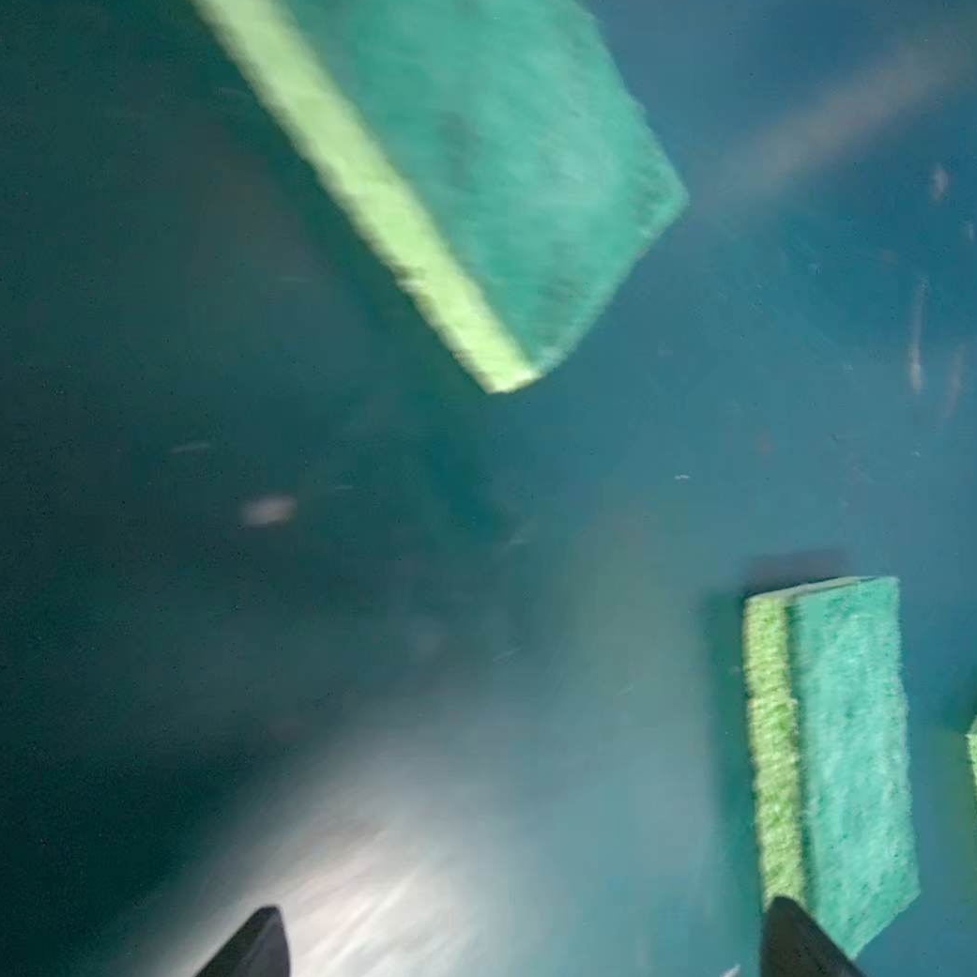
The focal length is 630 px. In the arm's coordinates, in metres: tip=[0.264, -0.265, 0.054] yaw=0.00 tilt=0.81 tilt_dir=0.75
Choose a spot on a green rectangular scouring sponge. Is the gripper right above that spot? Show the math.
Green rectangular scouring sponge: at (822, 634)
Spot straight below the gripper: (384, 847)
Gap right in the image ≈ 0.143 m
Gap up in the image ≈ 0.037 m
Image right, in the arm's axes = (cos(yaw), sin(yaw)) = (cos(0.00), sin(0.00)) = (1.000, 0.000)
Image up, in the arm's axes = (-sin(yaw), cos(yaw)) = (0.000, 1.000)
Move = gap right × image right + gap up × image up = 0.143 × (1.000, 0.000) + 0.037 × (0.000, 1.000) = (0.143, 0.037) m
Goal = tip + move = (0.264, -0.265) + (0.143, 0.037) = (0.407, -0.228) m
Distance to move = √(0.143² + 0.037²) = 0.148 m
Lined up (within 0.02 m)? 0.148 ≥ 0.02, so no
